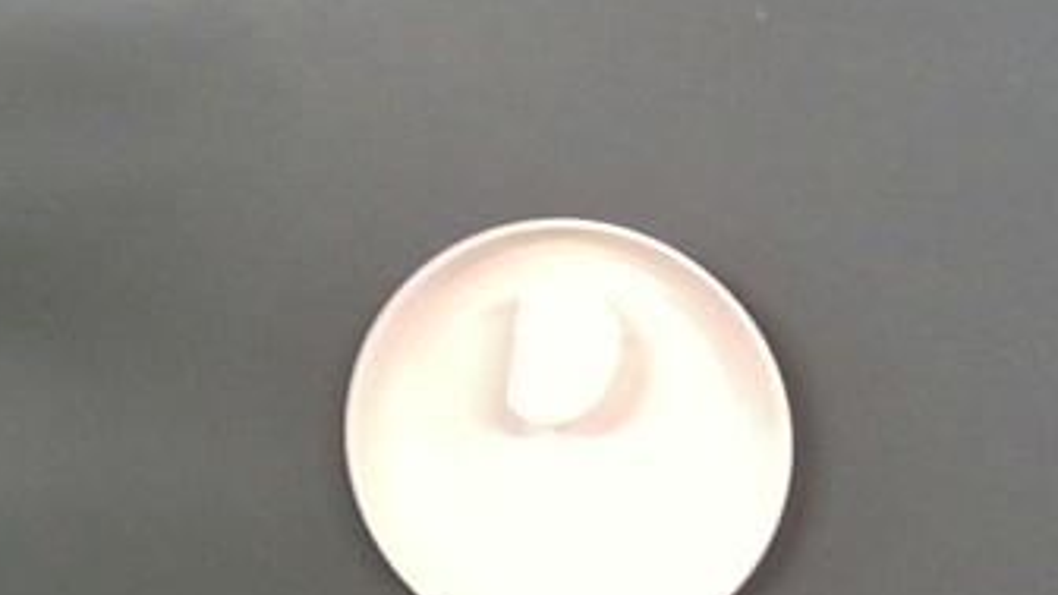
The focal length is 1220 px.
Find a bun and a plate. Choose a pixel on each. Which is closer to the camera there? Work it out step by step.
Bun: at (558, 360), depth ≈ 50.6 cm
Plate: at (571, 530), depth ≈ 55.8 cm
Compare the depths: 50.6 < 55.8
Closer to the camera: bun
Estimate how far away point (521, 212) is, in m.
0.54
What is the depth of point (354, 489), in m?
0.58
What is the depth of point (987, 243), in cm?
51.7
